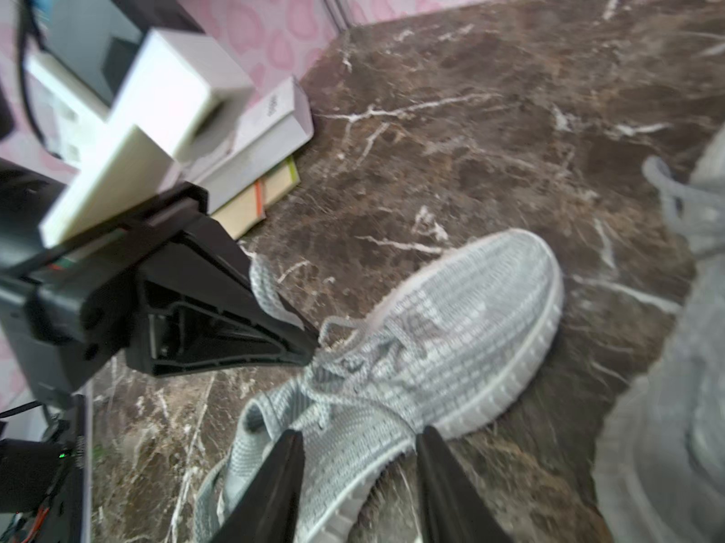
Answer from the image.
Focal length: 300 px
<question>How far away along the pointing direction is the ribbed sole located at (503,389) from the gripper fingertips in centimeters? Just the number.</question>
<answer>5.5</answer>
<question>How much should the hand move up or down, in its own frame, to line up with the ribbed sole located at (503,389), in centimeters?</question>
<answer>3.5 down</answer>
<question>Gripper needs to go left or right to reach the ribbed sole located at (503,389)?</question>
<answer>right</answer>
